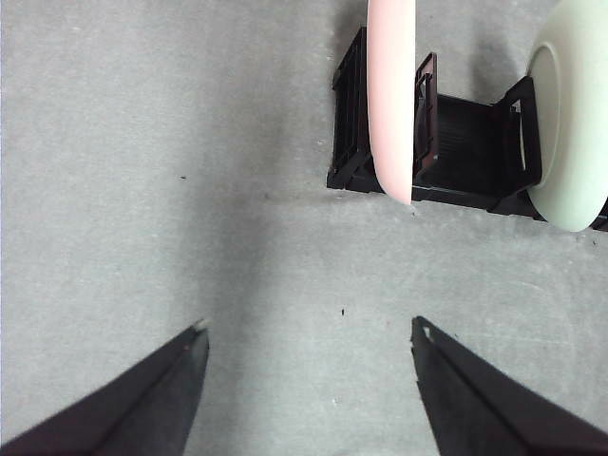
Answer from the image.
Operator: From the wrist camera, does the rack at <465, 143> show up left or right of the gripper?
a) right
b) left
Robot: a
Operator: Starting from the current fingertip position, how should the arm move in the gripper frame to reach the pink plate at <391, 94>?
a) 47 millimeters right, then 56 millimeters down, then 163 millimeters forward
b) 47 millimeters right, then 56 millimeters up, then 163 millimeters forward
c) 47 millimeters left, then 56 millimeters down, then 163 millimeters forward
d) 47 millimeters left, then 56 millimeters up, then 163 millimeters forward
Robot: b
Operator: Does the TCP fall short of the rack at <465, 143> after 700 millimeters along its heading?
a) Yes
b) No
Robot: b
